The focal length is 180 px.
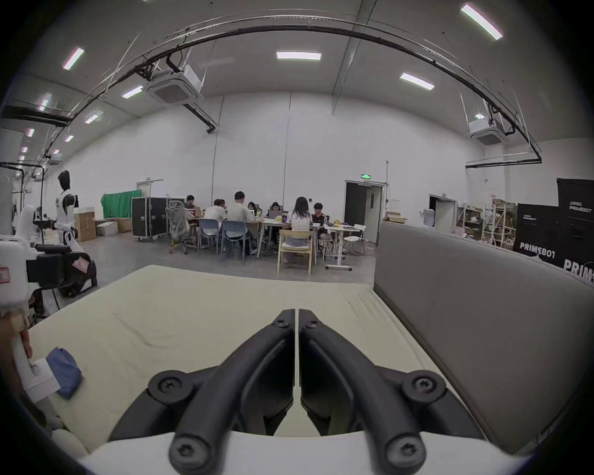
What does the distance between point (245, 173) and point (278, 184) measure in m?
1.204

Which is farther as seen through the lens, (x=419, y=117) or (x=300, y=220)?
(x=419, y=117)

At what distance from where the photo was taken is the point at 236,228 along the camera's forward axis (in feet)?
10.042

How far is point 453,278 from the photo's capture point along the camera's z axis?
50.5 cm

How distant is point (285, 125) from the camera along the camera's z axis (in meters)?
5.460

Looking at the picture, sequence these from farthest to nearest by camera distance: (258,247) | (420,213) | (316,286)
(420,213)
(258,247)
(316,286)

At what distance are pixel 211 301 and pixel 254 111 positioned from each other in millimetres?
6629

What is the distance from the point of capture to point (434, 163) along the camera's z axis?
5.633m

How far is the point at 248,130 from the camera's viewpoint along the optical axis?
5.471 m

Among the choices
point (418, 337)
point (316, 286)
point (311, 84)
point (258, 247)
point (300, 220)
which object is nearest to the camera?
point (418, 337)

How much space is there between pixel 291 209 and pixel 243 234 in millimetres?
3034

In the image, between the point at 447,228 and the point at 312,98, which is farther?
the point at 447,228

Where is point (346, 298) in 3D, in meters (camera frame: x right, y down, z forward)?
(0.320, 0.399, 1.109)

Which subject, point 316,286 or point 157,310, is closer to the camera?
point 157,310

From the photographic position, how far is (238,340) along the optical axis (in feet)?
2.197

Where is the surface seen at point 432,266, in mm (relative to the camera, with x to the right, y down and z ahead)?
(593, 129, 647)

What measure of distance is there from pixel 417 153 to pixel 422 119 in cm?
175.9

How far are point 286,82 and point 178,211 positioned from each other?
5.392m

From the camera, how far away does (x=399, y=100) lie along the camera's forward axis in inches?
186.26

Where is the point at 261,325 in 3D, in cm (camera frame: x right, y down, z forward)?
(-17.2, 42.4, 79.6)

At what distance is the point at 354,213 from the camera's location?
21.900 ft

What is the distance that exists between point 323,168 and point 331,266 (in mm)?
3761

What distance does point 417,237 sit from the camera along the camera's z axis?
2.576 feet
